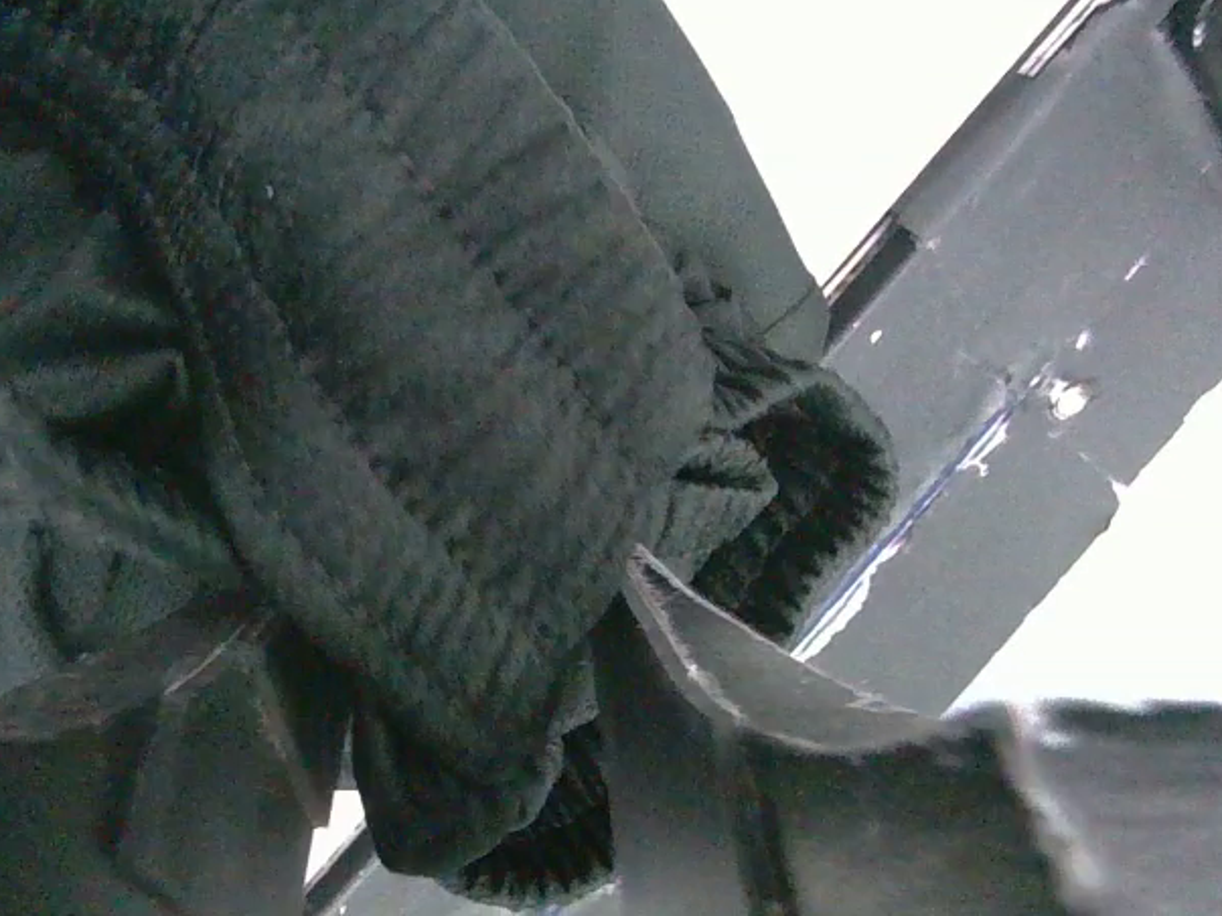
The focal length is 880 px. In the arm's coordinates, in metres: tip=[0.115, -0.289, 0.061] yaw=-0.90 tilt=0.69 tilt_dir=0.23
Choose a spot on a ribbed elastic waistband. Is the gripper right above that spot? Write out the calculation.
Ribbed elastic waistband: at (440, 450)
Where the gripper would land: (472, 537)
Gap right in the image ~ -0.012 m
Gap up in the image ~ 0.024 m
Image right, in the arm's axes = (cos(yaw), sin(yaw)) = (cos(-0.90), sin(-0.90)) = (0.622, -0.783)
Image up, in the arm's axes = (-sin(yaw), cos(yaw)) = (0.783, 0.622)
Move = gap right * image right + gap up * image up = -0.012 * (0.622, -0.783) + 0.024 * (0.783, 0.622) = (0.011, 0.024) m
Goal = tip + move = (0.115, -0.289) + (0.011, 0.024) = (0.126, -0.265) m
Distance to move = sqrt(0.011**2 + 0.024**2) = 0.026 m
Lined up (within 0.02 m)? 0.026 >= 0.02, so no
